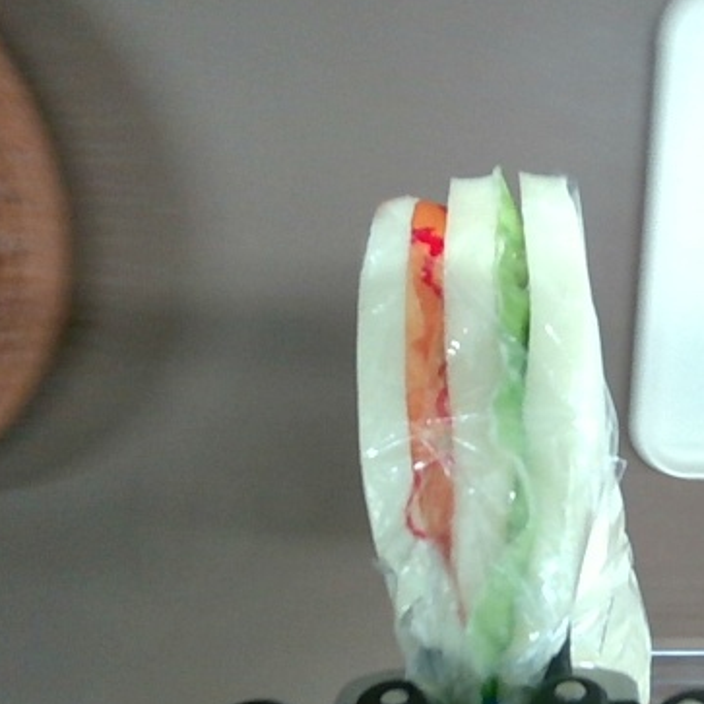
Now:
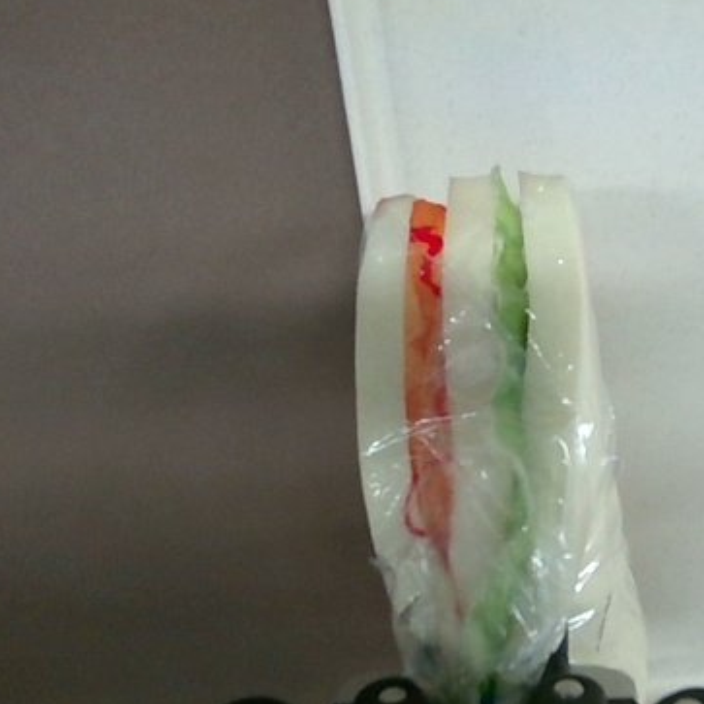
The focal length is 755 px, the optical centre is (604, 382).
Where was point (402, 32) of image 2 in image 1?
out of view
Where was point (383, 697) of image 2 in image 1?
on the gripper
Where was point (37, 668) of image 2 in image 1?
hidden
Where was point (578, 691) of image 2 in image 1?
on the gripper
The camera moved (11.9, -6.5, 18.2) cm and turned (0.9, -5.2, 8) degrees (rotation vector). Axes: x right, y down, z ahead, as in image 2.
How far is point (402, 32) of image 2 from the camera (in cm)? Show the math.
In image 1: out of view, so can't triangulate
Estimated depth ~ 20.3 cm
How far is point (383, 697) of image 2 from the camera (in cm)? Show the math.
In image 1: it moves with the camera, so can't triangulate
Estimated depth ~ 11.5 cm
